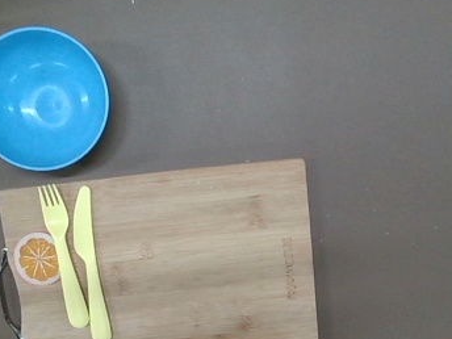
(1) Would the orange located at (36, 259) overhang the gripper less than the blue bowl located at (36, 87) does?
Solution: yes
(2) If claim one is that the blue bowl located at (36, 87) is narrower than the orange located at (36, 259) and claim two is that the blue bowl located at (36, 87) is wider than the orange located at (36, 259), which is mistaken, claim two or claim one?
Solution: claim one
